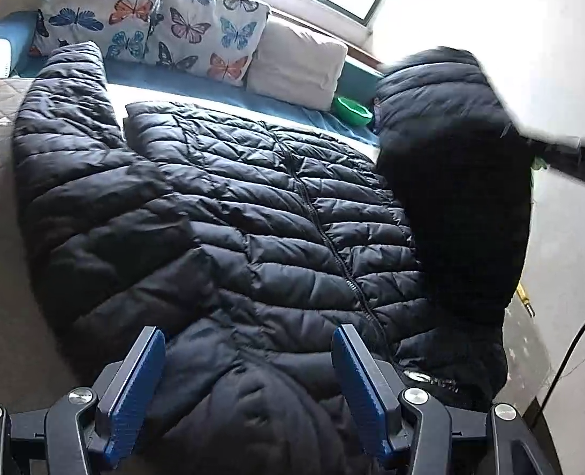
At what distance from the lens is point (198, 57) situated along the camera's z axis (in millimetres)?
1633

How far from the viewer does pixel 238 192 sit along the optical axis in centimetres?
38.2

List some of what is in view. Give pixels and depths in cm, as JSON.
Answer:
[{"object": "dark navy quilted puffer jacket", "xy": [274, 237], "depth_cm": 35.6}, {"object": "white pillow", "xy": [295, 60], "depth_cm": 191.1}, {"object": "green bowl", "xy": [351, 110], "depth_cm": 219.7}]

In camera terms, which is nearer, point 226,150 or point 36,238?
point 36,238

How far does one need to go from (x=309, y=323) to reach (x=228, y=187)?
0.613ft

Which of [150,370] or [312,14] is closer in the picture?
[150,370]

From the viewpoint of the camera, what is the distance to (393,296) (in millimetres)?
394

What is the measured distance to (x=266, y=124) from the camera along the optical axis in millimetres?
621

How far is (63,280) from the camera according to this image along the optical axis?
0.179 metres

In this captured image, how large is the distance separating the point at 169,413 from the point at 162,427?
1.1 centimetres

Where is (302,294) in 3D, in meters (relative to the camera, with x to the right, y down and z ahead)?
(0.010, 0.054, 0.310)

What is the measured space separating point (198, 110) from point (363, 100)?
2291 millimetres

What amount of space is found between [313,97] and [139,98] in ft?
5.750

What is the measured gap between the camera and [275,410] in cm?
19.6

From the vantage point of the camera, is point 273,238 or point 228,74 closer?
point 273,238

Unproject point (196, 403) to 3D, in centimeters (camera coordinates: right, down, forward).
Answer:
(-5.7, 10.4, 17.9)

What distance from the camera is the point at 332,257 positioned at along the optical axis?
0.397 metres

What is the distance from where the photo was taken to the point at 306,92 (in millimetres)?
2057
